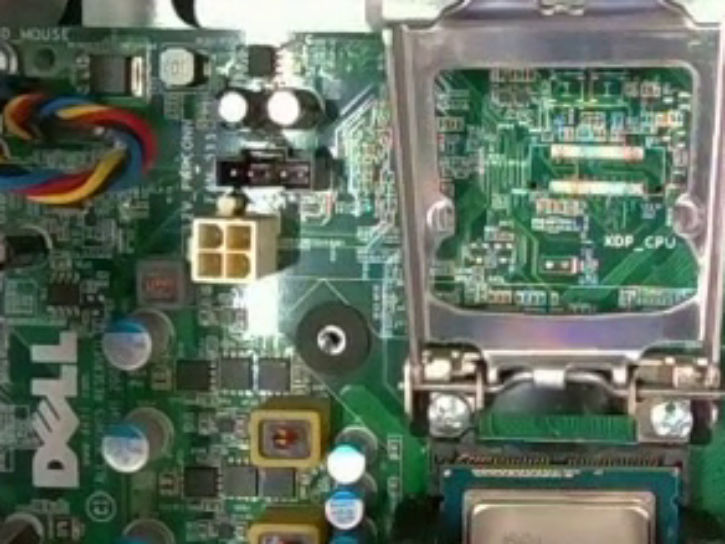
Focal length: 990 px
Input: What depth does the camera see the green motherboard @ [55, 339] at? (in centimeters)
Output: 17.2 cm, roughly.
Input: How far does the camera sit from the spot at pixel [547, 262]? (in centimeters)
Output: 15.5 cm from the camera.
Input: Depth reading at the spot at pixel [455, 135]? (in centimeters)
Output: 15.6 cm, roughly.
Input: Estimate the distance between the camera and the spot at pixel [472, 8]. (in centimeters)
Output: Roughly 13.0 cm.
